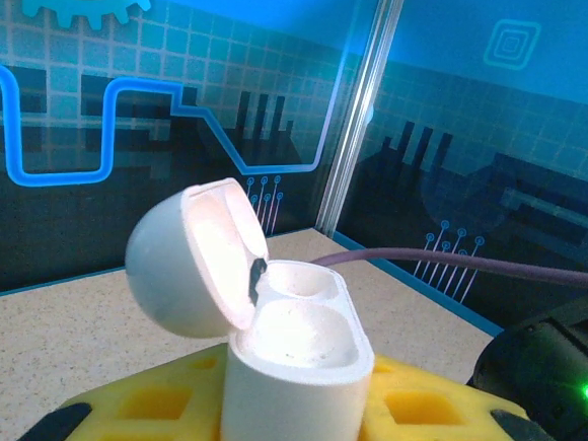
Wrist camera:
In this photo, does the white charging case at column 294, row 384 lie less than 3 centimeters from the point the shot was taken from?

Nope

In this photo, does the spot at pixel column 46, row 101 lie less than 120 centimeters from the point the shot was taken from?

Yep

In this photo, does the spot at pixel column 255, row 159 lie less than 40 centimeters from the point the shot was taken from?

Nope

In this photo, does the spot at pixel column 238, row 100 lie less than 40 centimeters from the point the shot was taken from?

Nope

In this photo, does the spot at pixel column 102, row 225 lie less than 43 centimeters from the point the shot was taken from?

Nope

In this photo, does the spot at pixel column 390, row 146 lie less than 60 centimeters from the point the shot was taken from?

Nope

